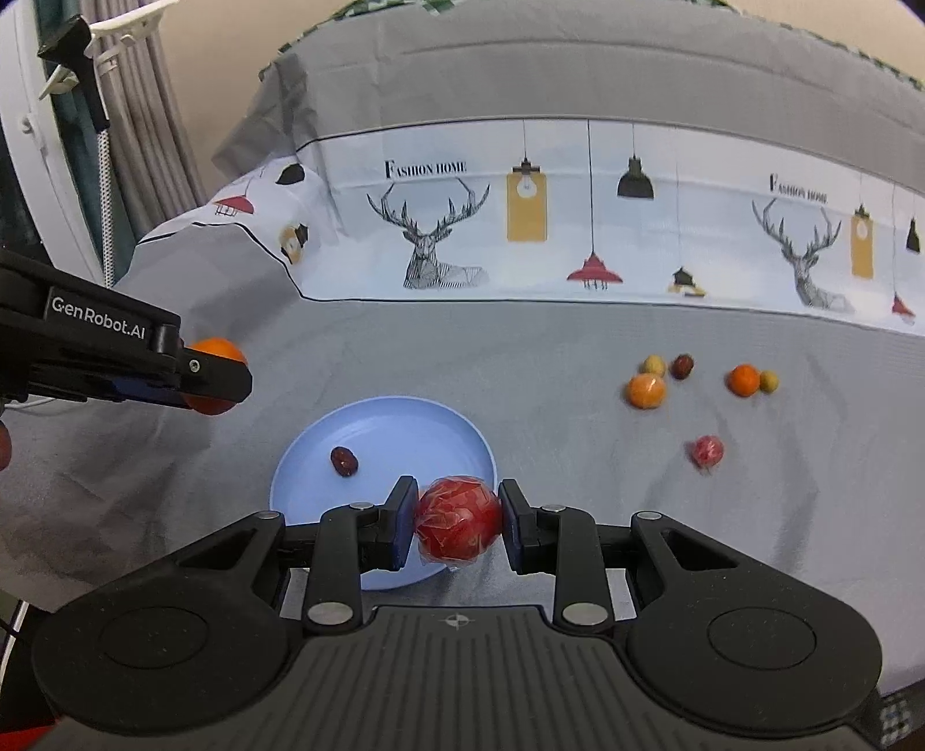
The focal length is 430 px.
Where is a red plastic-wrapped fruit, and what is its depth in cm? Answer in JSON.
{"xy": [457, 523], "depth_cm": 11.9}
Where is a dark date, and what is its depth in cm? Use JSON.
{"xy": [345, 463], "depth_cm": 38.0}
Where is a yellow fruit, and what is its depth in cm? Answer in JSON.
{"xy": [769, 379], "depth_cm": 39.8}
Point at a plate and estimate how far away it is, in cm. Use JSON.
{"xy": [396, 437], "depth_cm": 41.3}
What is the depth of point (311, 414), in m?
0.45
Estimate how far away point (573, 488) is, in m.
0.36
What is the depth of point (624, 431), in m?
0.40
